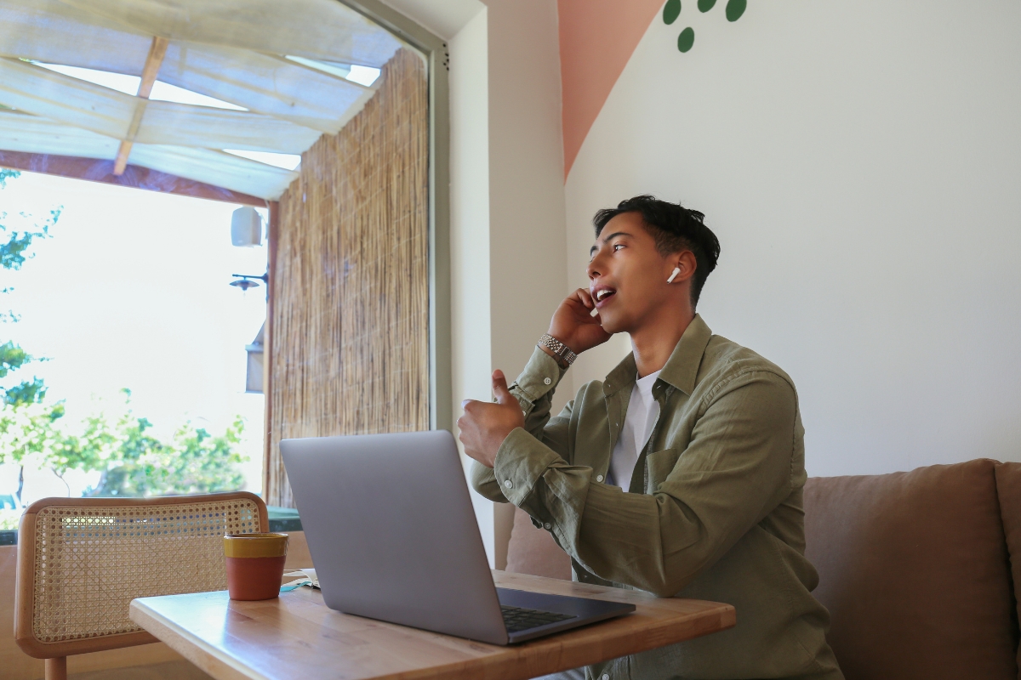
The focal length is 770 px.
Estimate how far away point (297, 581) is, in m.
1.156
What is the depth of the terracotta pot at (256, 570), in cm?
101.0
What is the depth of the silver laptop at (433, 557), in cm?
81.2
